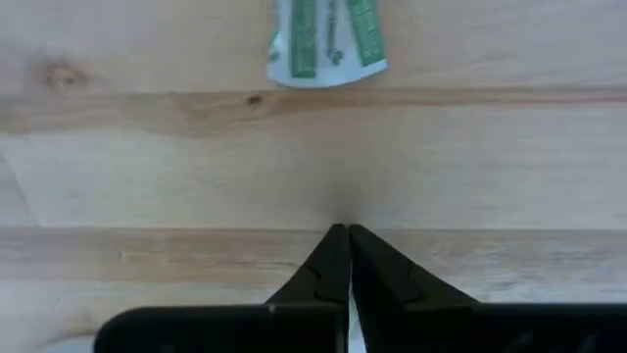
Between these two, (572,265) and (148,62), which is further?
(572,265)

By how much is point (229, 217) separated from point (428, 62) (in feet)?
0.255

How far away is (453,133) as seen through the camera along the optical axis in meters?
0.094

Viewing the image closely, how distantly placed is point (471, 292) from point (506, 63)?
84mm

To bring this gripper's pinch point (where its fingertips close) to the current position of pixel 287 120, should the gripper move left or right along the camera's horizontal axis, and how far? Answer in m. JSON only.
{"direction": "left", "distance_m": 0.018}

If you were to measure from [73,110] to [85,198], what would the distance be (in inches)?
1.19

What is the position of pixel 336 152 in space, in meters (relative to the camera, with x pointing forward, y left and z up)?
(0.097, -0.006, 0.008)

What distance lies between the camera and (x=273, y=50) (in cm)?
8.3

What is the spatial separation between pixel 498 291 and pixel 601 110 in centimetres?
7.2

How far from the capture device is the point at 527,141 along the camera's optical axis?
0.311ft

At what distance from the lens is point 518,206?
0.105 m

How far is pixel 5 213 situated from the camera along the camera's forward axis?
0.108 metres

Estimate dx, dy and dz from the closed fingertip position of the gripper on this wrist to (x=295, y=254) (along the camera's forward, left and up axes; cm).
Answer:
(0.5, 1.8, -0.8)

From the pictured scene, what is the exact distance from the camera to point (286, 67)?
0.085 meters

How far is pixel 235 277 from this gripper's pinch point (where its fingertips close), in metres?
0.045

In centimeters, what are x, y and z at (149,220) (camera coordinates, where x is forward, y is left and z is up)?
(10.8, 5.7, -1.4)

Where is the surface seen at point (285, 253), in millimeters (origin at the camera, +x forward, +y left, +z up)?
(114, 11, -27)

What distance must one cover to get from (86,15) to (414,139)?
0.311ft

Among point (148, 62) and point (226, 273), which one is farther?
point (226, 273)

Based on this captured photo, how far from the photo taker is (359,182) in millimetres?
102

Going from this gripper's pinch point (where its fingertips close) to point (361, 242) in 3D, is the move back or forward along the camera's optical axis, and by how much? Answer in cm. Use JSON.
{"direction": "back", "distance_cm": 2.1}

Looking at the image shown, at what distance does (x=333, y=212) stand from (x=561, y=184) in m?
0.074

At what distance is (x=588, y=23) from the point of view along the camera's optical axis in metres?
0.081

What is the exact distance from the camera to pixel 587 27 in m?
0.082
